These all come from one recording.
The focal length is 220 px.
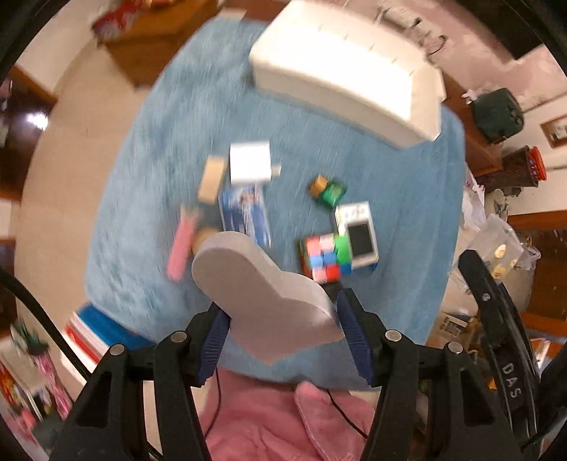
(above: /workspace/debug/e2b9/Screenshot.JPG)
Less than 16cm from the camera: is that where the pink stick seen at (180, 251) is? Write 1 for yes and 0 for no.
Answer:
0
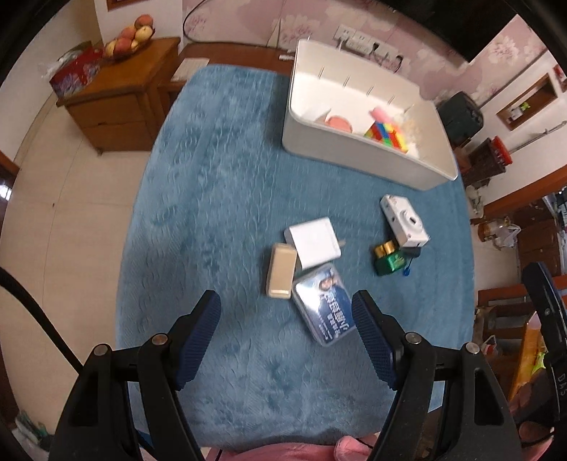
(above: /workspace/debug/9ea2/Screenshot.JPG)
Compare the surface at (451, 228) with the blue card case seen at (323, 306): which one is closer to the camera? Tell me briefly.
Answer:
Going with the blue card case seen at (323, 306).
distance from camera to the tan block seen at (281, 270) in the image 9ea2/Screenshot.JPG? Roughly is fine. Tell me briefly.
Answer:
Close to 24cm.
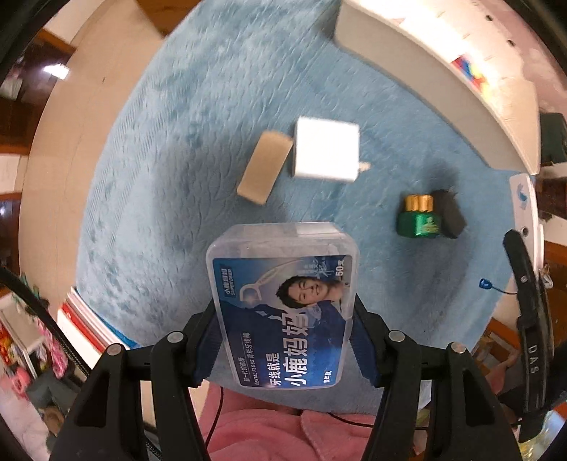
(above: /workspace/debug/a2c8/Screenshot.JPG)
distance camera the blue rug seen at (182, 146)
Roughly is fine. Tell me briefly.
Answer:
It's roughly 20cm from the lens.
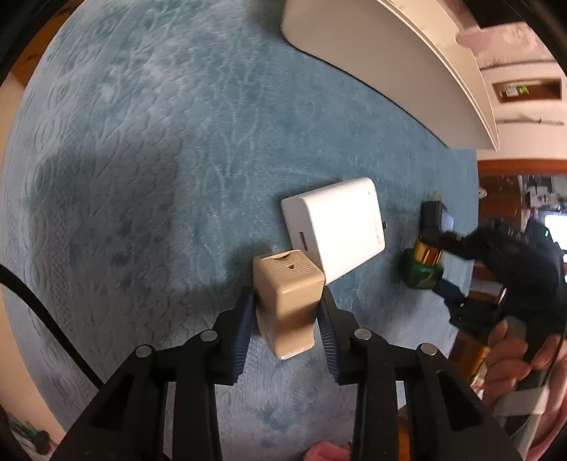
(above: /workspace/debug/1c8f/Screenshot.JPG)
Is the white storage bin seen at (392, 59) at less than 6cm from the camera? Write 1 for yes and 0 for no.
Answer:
0
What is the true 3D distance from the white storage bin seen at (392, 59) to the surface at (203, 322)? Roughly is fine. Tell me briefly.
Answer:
Around 22cm.
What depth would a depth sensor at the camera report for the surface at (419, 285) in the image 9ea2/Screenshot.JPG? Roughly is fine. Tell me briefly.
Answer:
Looks like 32cm.
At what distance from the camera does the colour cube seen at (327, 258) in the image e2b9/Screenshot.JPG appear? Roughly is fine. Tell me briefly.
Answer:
It's roughly 28cm from the lens.
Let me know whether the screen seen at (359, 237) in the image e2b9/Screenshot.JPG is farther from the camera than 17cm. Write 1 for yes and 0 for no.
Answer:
1
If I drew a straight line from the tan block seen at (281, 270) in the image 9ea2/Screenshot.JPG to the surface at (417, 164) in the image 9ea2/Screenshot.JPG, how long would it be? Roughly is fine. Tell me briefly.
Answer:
roughly 25cm
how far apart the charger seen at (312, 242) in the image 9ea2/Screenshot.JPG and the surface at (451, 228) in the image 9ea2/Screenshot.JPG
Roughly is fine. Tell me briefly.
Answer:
Straight line: 33cm.
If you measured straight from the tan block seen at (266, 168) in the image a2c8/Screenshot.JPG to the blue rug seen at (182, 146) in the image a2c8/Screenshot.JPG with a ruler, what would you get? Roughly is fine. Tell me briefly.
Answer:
I'd say 10cm.
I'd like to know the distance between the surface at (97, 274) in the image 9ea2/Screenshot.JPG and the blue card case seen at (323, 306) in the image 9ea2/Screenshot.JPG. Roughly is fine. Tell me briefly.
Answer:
Around 103cm, point to point.
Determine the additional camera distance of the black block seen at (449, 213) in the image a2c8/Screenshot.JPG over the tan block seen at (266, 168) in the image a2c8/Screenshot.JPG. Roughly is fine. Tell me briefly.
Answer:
Just about 3cm.
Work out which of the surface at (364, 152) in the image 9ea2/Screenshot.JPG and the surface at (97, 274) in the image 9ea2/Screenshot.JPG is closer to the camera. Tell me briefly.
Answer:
the surface at (364, 152) in the image 9ea2/Screenshot.JPG
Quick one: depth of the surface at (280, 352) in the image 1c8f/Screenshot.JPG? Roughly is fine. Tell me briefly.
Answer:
Looks like 11cm.
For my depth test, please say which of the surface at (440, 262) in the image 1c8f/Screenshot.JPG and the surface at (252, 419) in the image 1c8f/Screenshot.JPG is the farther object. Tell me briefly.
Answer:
It's the surface at (440, 262) in the image 1c8f/Screenshot.JPG.
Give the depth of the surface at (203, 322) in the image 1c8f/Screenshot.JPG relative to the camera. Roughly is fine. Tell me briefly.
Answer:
It's 12cm away.
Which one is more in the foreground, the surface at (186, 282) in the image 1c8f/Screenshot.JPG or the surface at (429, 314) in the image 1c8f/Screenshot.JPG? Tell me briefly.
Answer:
The nearer one is the surface at (186, 282) in the image 1c8f/Screenshot.JPG.
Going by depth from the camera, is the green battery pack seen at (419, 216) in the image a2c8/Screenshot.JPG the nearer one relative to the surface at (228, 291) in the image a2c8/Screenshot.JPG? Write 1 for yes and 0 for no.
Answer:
0
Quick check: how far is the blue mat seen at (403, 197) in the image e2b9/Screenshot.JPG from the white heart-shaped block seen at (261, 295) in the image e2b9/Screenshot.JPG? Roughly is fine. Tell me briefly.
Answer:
It comes to 35cm.
